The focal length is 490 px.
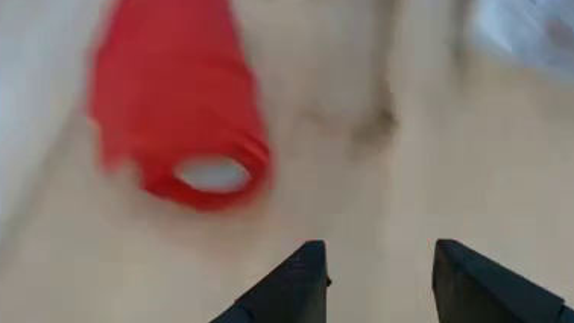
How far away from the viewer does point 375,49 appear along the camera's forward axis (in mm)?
227

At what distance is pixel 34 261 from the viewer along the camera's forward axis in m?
0.19

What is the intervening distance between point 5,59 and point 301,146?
0.520ft

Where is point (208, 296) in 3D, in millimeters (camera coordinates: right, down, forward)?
(-28, 48, 176)

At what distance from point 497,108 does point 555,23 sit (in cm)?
5.9

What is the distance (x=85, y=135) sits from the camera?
0.724ft

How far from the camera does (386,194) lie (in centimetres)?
18.8

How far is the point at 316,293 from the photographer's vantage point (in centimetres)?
8.3

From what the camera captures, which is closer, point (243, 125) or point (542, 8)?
point (243, 125)

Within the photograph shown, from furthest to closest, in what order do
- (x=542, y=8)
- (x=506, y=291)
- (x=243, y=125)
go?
(x=542, y=8)
(x=243, y=125)
(x=506, y=291)

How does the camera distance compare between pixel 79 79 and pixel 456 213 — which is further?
pixel 79 79

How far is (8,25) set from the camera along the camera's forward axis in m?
0.27

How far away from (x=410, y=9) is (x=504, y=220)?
11.5 cm

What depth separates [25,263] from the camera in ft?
0.63

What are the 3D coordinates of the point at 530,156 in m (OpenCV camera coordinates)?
(0.097, -0.002, 0.188)

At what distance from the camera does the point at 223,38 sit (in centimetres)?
19.5

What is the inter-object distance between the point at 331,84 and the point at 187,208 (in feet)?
0.27

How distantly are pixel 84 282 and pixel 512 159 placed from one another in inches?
6.70

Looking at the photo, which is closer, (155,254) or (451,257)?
(451,257)

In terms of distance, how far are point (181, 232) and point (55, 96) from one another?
9.8 centimetres

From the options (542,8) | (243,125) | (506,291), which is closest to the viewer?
(506,291)

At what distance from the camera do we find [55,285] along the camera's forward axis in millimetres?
185

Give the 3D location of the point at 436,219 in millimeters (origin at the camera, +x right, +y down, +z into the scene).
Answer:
(56, 22, 180)
